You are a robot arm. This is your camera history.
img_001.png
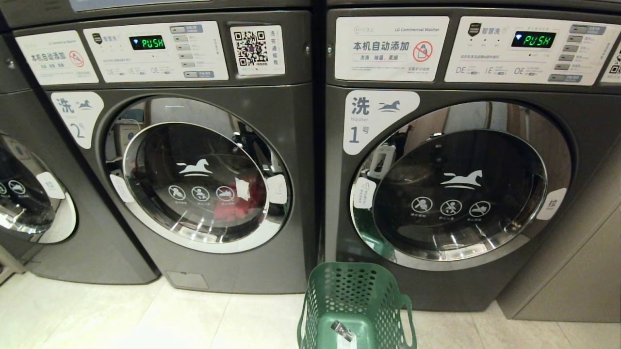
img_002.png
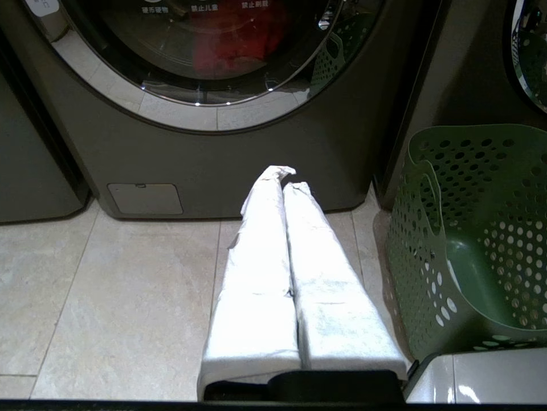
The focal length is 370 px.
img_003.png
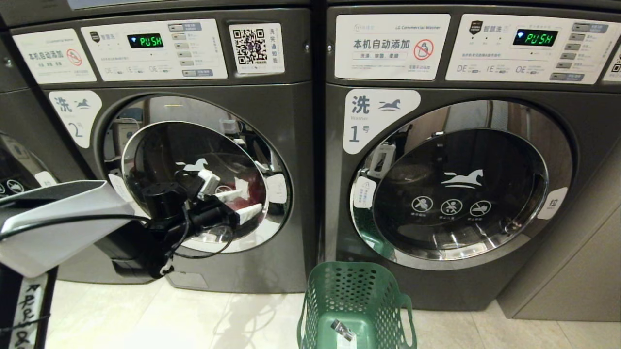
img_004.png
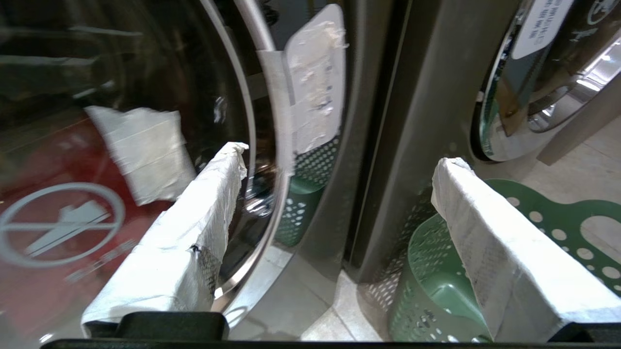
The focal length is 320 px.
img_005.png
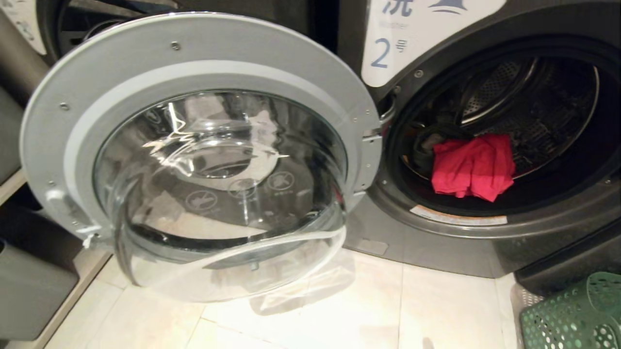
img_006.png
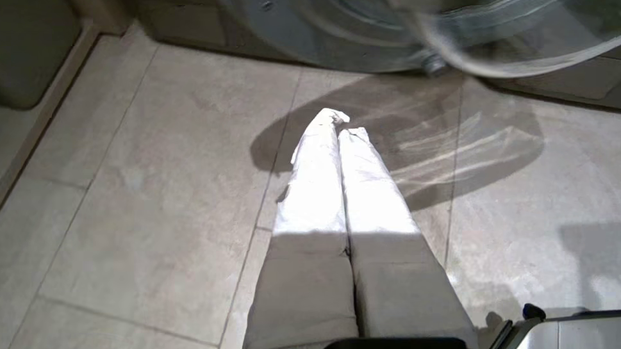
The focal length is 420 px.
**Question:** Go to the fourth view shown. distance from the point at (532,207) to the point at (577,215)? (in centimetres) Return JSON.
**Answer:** {"answer_cm": 5.4}

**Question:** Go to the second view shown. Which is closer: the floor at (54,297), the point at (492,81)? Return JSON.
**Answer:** {"answer": "point at (492,81)"}

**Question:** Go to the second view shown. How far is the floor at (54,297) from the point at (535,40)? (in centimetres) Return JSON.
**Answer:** {"answer_cm": 103.6}

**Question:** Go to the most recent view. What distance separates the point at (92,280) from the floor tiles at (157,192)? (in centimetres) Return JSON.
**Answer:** {"answer_cm": 18.8}

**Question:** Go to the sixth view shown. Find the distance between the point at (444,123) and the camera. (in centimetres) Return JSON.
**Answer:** {"answer_cm": 83.9}

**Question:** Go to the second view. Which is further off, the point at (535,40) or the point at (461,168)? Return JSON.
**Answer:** {"answer": "point at (461,168)"}

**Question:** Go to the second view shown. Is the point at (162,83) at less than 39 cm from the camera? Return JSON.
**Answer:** {"answer": false}

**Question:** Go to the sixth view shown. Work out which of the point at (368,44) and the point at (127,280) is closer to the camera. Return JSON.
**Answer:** {"answer": "point at (368,44)"}

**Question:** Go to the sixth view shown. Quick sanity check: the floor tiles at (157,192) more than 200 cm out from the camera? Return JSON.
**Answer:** {"answer": false}

